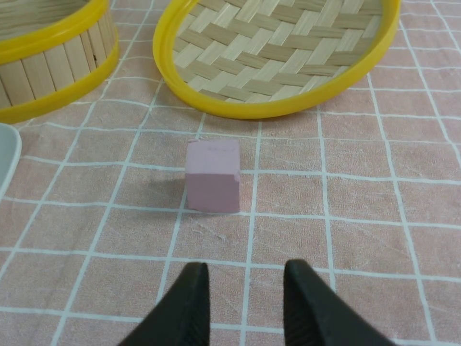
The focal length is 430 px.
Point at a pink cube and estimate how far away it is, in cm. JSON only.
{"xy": [213, 175], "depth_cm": 26.5}
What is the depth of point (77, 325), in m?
0.234
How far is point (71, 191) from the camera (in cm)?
30.8
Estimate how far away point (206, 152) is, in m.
0.279
